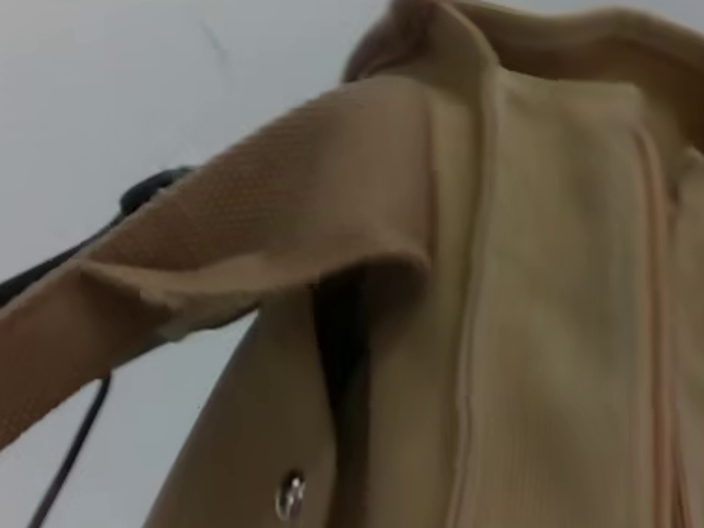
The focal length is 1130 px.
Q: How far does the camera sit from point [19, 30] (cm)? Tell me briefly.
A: About 77.5cm from the camera.
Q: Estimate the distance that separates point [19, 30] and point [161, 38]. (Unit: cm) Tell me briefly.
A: ~9.1cm
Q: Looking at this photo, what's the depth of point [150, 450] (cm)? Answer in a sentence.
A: The camera is 81.4cm from point [150, 450].
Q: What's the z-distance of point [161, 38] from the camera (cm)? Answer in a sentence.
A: It's 80.5cm away.
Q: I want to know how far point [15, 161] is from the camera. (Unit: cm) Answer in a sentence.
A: It's roughly 77.3cm from the lens.
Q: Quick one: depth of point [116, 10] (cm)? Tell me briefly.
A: Around 79.5cm.
